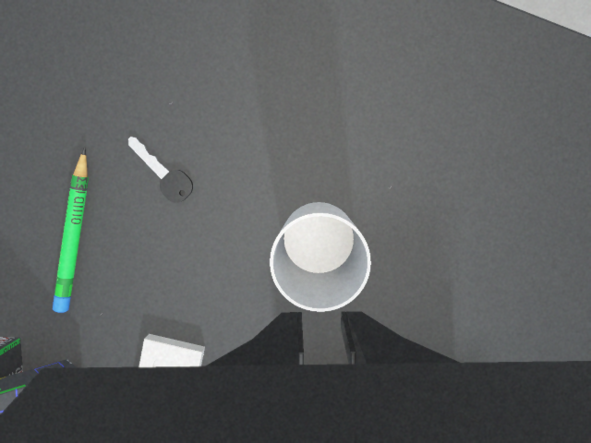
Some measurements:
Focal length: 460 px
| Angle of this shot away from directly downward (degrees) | 8 |
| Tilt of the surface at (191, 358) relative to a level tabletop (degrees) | 0 |
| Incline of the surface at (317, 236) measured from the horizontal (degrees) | 0 |
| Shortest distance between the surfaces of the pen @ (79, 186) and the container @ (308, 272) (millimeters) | 132 |
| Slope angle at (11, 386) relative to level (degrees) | 90 |
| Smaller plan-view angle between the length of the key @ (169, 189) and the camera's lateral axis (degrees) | 47 |
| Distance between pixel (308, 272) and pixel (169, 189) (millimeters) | 107 |
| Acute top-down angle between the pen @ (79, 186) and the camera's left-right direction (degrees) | 78 |
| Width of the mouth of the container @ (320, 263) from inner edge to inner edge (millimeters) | 48 |
